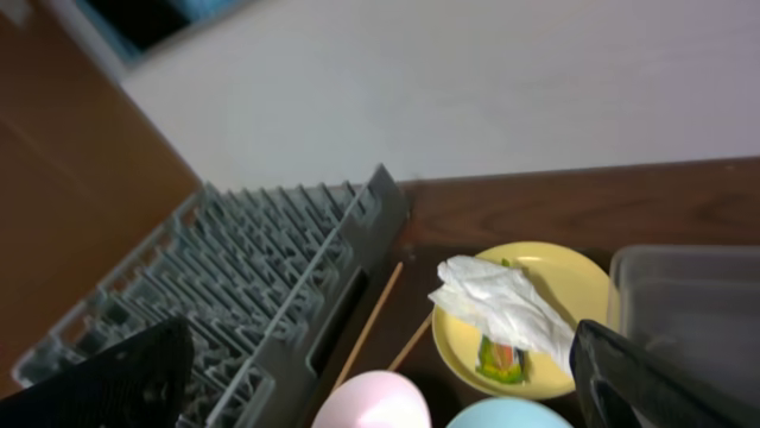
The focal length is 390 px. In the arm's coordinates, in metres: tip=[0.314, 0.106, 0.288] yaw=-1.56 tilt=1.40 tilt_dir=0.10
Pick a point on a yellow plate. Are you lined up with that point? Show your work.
Yellow plate: at (568, 278)
Going straight down, the gripper lands: below the picture
Error right in the picture ≈ 0.087 m
Error up in the picture ≈ 0.239 m
Picture right, in the arm's axes = (cos(yaw), sin(yaw)) = (cos(-1.56), sin(-1.56)) = (0.011, -1.000)
Picture up, in the arm's axes = (-sin(yaw), cos(yaw)) = (1.000, 0.011)
Move = error right × picture right + error up × picture up = 0.087 × (0.011, -1.000) + 0.239 × (1.000, 0.011) = (0.240, -0.084) m
Goal = tip + move = (0.314, 0.106) + (0.240, -0.084) = (0.554, 0.022) m
Length of the move = √(0.240² + (-0.084)²) = 0.254 m
Lined up (within 0.02 m)? 0.254 ≥ 0.02, so no
